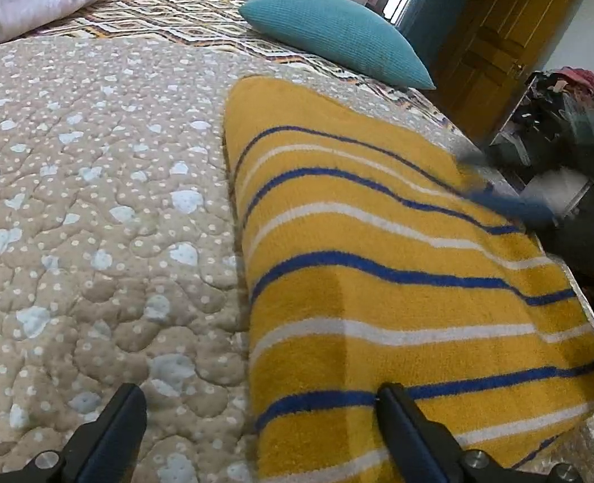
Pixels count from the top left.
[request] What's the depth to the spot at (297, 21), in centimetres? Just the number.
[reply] 57.5
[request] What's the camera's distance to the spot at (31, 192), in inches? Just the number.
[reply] 5.5
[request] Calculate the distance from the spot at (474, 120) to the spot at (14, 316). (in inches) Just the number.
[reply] 112.3
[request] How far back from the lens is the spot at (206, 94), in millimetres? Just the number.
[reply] 297
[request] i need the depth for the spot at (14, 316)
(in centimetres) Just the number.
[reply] 9.7
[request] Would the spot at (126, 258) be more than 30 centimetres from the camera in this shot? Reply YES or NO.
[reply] NO.
